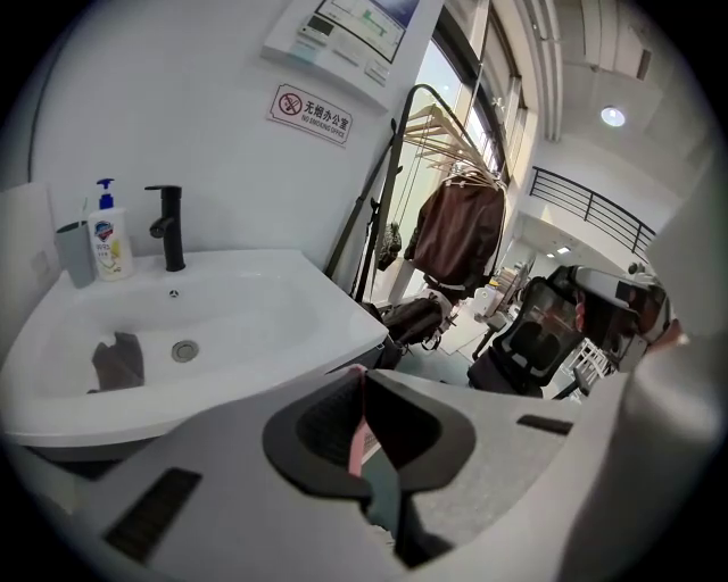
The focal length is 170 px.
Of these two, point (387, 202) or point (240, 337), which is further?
point (387, 202)

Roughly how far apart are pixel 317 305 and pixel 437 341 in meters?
1.41

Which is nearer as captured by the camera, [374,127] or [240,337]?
[240,337]

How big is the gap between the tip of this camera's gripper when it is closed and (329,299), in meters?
0.27

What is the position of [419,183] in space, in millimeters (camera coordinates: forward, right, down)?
(1060, 388, -721)

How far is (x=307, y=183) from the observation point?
465 mm

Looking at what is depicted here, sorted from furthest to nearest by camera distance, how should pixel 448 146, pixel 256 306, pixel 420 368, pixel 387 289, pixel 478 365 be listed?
1. pixel 387 289
2. pixel 420 368
3. pixel 478 365
4. pixel 448 146
5. pixel 256 306

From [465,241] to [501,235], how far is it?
22.2 cm

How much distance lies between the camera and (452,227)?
39.62 inches

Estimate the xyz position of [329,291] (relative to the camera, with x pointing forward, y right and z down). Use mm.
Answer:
(396, -80, 12)

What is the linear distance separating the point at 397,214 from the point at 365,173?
0.61 meters

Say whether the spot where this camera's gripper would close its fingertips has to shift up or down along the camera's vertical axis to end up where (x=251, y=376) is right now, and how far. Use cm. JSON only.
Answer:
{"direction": "down", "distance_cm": 5.5}

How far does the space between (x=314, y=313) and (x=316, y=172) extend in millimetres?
432

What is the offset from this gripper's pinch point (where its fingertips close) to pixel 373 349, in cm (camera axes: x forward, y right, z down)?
(20.0, 1.1, 6.5)

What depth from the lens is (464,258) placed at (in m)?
0.93

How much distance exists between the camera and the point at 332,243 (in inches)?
25.01

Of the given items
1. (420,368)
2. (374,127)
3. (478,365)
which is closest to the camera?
(374,127)

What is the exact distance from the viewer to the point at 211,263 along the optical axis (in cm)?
33.0

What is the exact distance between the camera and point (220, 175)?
30.5 centimetres

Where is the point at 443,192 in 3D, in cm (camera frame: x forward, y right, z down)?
(104.8, 55.6, -65.9)

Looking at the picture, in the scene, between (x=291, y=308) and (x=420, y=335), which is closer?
(x=291, y=308)

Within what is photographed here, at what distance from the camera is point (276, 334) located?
36.3 cm

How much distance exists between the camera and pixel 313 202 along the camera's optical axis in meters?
0.51

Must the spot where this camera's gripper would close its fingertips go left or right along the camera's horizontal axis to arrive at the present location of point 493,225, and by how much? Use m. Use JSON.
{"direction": "right", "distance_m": 0.697}

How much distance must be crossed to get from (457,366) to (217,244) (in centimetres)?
185.5

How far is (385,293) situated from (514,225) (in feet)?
12.88

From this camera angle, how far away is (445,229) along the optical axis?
41.36 inches
